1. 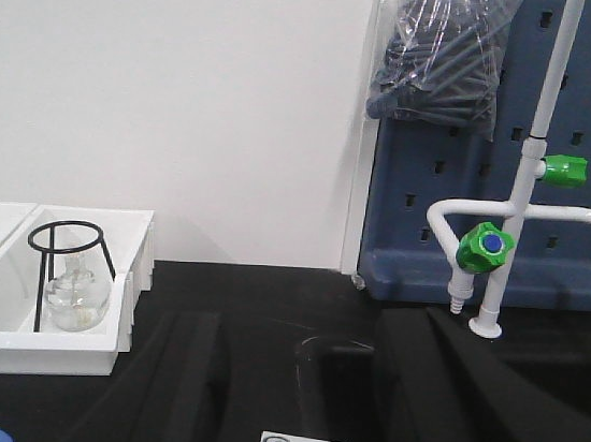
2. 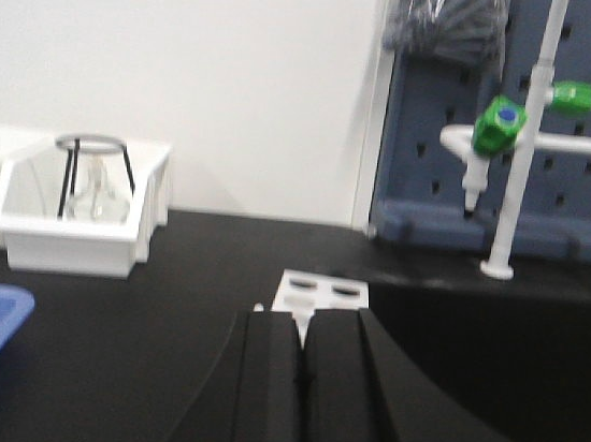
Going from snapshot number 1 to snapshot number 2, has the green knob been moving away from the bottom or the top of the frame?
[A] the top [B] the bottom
B
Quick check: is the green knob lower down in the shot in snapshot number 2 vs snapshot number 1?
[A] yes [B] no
B
